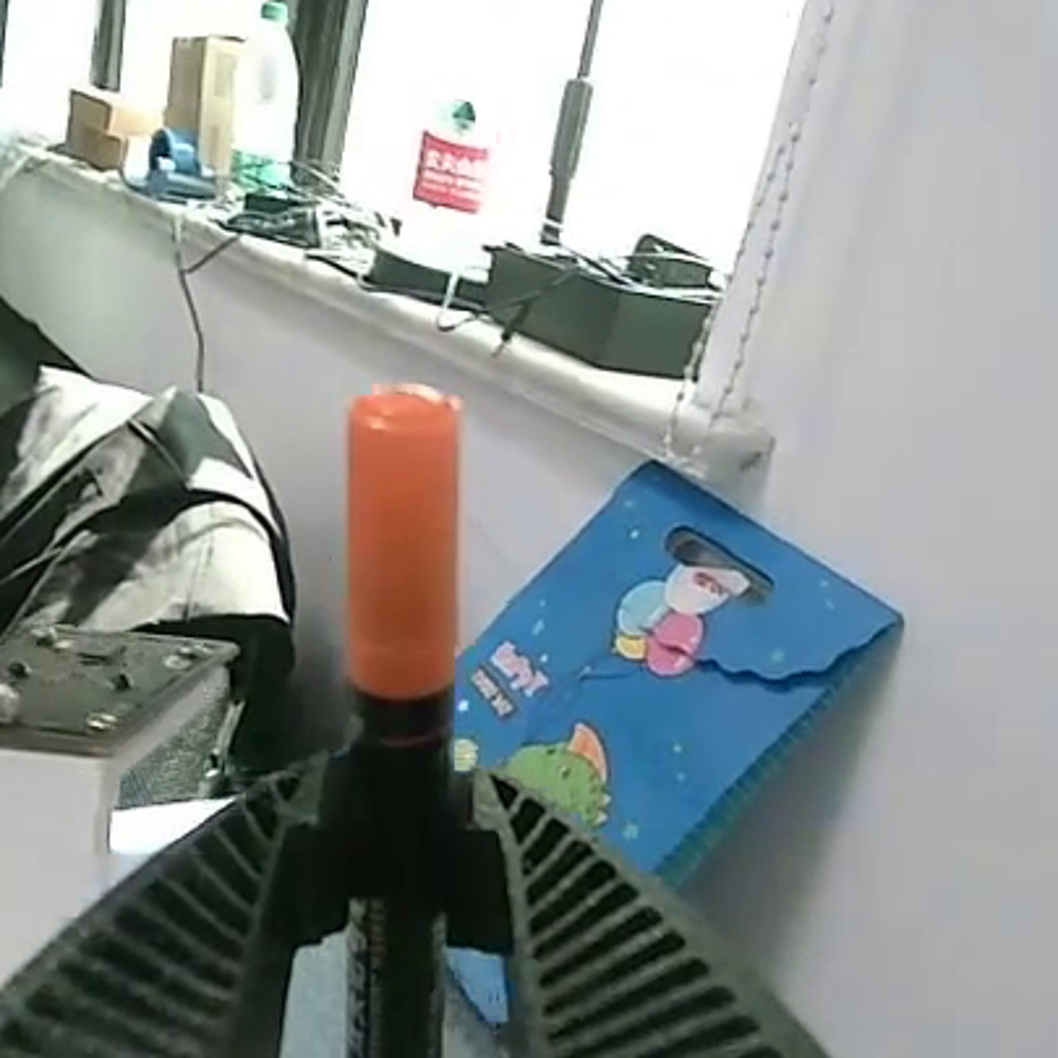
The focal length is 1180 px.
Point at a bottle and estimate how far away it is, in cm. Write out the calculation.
Position in the image: (265, 77)
Edges: (237, 93), (299, 98)
Span in the image = √((299 − 237)² + (98 − 93)²) = 62 px
True span ≈ 6.3 cm
Distance = focal length × true span / span in the image = 1180 × 6.3 / 62 = 119.9 cm
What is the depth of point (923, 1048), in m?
0.517
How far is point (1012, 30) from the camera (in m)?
0.483
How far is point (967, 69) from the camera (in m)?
0.498
